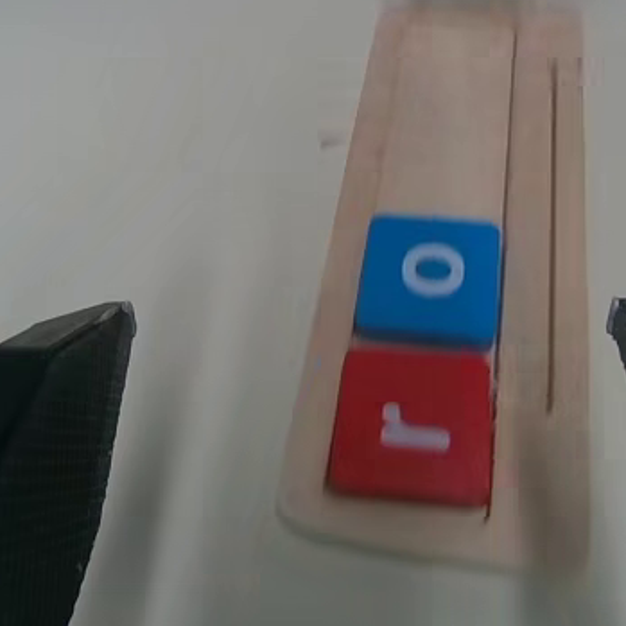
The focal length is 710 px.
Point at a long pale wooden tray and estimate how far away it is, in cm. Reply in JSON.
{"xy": [470, 122], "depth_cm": 19.0}
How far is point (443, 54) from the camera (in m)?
0.207
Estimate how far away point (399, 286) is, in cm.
15.7
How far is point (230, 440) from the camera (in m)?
0.152
